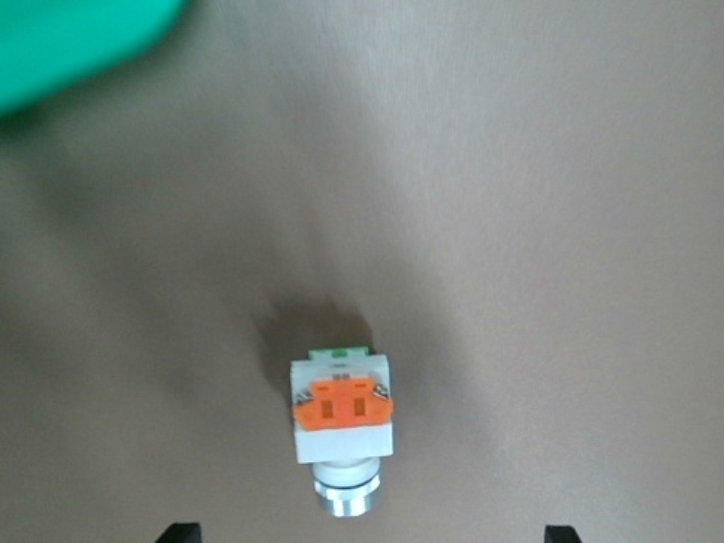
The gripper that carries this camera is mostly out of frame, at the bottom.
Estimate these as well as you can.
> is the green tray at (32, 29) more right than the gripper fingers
no
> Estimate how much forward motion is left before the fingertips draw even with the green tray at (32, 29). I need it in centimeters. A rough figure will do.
~2cm
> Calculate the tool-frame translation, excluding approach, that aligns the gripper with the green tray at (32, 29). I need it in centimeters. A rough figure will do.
10cm to the left, then 15cm up
